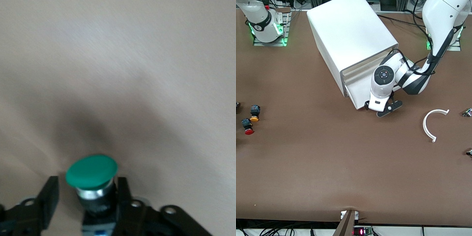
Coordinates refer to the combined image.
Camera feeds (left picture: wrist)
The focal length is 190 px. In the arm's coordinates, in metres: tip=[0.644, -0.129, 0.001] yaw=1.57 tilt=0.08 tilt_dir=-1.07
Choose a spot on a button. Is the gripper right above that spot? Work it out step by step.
Button: at (91, 172)
Going straight down, the gripper lands at: (88, 187)
Gap right in the picture: about 0.006 m
Gap up in the picture: about 0.023 m
Picture right, in the arm's axes = (cos(yaw), sin(yaw)) = (cos(1.57), sin(1.57)) = (0.001, 1.000)
Picture up, in the arm's axes = (-sin(yaw), cos(yaw)) = (-1.000, 0.001)
Move = gap right * picture right + gap up * picture up = 0.006 * (0.001, 1.000) + 0.023 * (-1.000, 0.001) = (-0.023, 0.006) m
New position = tip + move = (0.644, -0.129) + (-0.023, 0.006) = (0.621, -0.123) m
Distance to move = sqrt((-0.023)^2 + 0.006^2) = 0.024 m
Lined up (within 0.02 m)? 0.024 >= 0.02, so no
